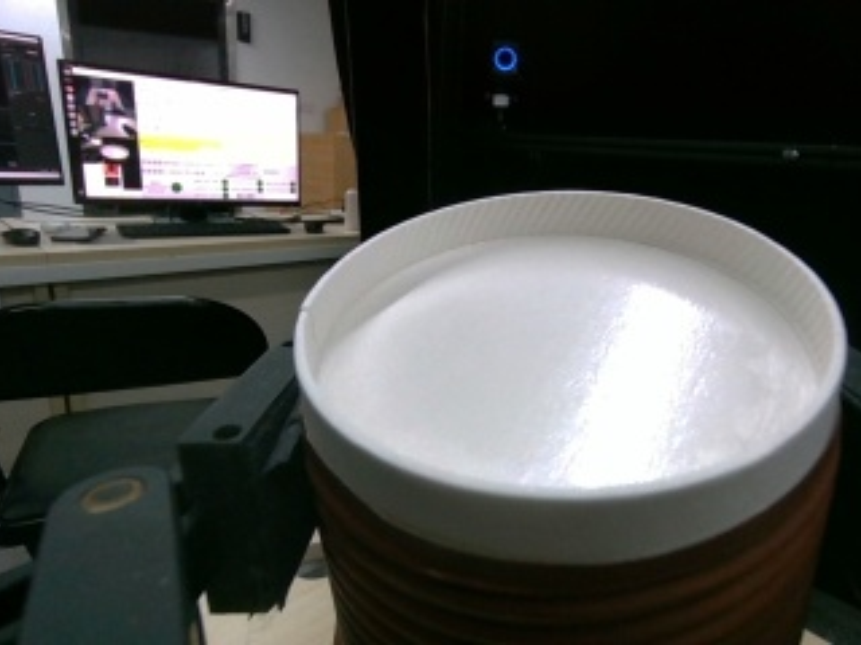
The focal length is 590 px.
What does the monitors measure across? 33.9cm
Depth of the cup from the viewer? 6.8cm
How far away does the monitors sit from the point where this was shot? 163.5cm
